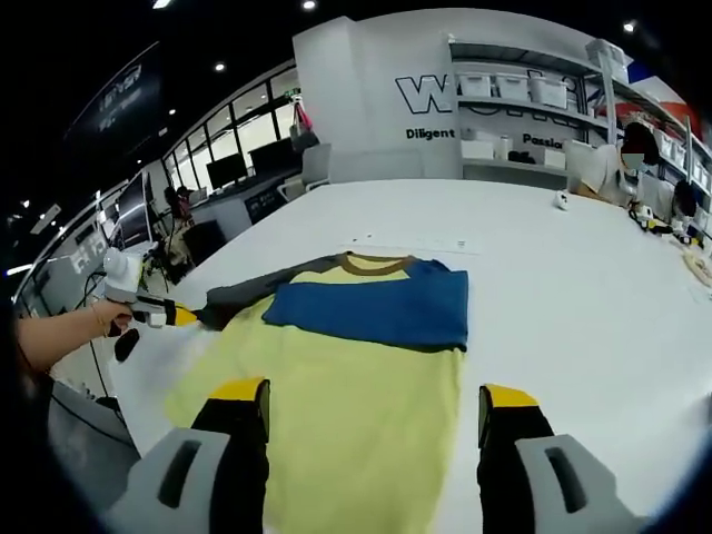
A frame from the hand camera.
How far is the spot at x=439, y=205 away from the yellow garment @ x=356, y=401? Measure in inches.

Around 23.0 inches.

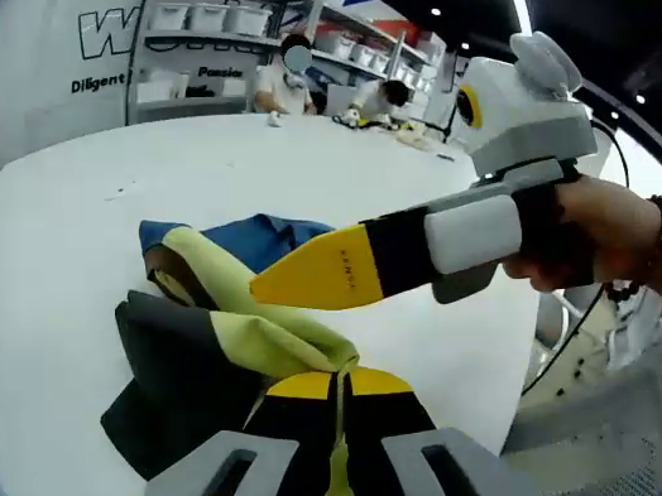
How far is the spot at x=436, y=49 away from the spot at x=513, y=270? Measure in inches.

Around 206.7 inches.

